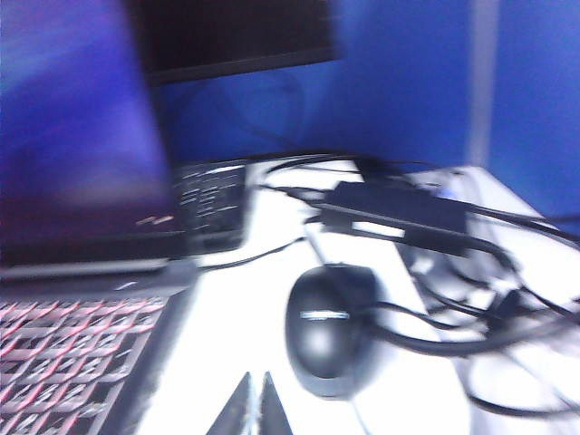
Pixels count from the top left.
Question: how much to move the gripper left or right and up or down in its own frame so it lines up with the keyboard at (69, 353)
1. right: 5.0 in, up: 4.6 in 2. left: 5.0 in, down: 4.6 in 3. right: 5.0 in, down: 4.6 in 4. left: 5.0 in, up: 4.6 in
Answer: 2.

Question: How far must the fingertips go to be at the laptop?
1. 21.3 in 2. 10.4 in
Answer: 2.

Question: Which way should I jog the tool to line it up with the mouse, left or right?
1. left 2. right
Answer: 2.

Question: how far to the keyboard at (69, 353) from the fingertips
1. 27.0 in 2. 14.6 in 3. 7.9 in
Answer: 3.

